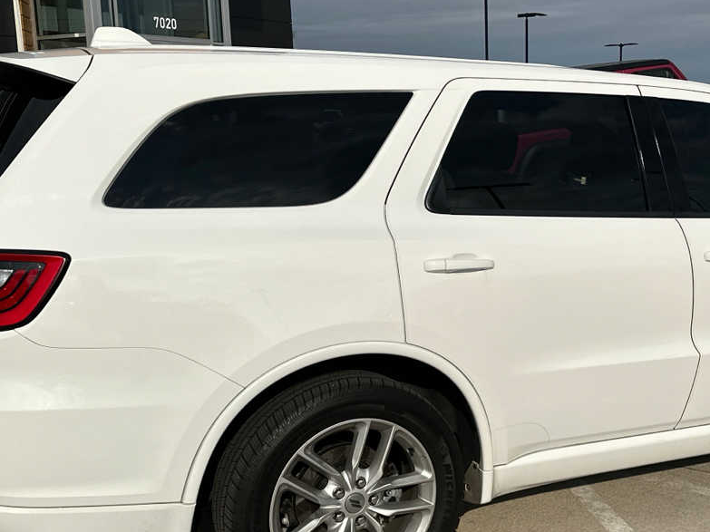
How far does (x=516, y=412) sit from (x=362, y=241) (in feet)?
2.67

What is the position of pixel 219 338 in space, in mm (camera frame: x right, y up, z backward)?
(-377, -207, -3066)

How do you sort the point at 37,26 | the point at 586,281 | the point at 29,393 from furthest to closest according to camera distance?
the point at 37,26
the point at 586,281
the point at 29,393

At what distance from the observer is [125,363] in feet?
9.86

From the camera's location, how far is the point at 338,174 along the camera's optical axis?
3.31 meters

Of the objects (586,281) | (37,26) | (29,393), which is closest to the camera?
(29,393)

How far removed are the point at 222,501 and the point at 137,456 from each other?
0.97ft

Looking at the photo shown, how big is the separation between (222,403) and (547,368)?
1.11m

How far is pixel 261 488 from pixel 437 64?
1.49m

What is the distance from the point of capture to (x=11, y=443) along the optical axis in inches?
118

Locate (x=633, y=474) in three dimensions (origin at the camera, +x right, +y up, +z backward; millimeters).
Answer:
(1246, -937, -4625)

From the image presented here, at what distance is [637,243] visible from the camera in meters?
3.63

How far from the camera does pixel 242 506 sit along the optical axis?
3144mm

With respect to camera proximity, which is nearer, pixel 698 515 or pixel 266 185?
pixel 266 185

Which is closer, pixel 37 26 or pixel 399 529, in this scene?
pixel 399 529

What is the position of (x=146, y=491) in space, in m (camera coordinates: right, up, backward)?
(-0.59, -0.65, -3.11)

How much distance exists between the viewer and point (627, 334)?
3.63 m

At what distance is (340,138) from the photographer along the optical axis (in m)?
3.35

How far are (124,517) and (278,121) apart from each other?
125cm

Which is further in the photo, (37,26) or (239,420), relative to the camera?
(37,26)

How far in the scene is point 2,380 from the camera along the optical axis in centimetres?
301

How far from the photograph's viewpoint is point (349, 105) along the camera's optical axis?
339cm

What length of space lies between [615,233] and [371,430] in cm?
109
